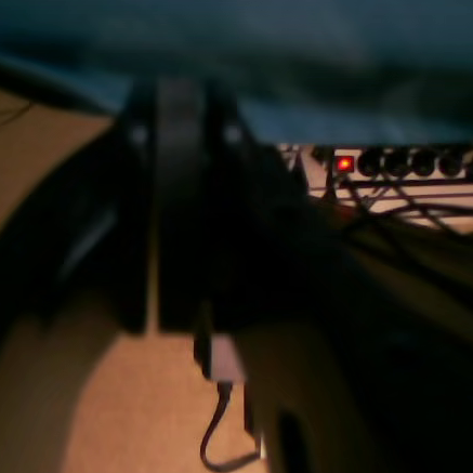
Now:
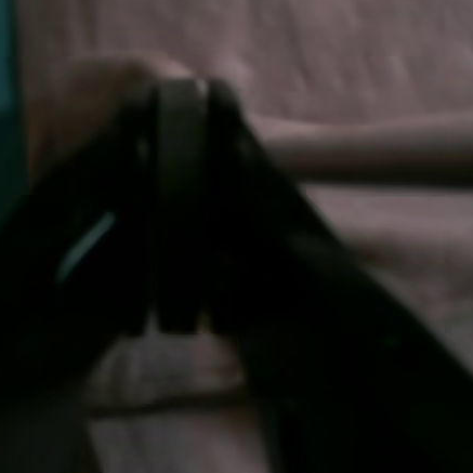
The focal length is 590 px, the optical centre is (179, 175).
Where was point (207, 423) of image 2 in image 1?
out of view
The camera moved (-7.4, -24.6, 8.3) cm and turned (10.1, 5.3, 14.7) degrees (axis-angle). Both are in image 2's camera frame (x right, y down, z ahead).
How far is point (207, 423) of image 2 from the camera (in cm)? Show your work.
Same point in image 1: out of view, so can't triangulate
Depth ≈ 12.9 cm
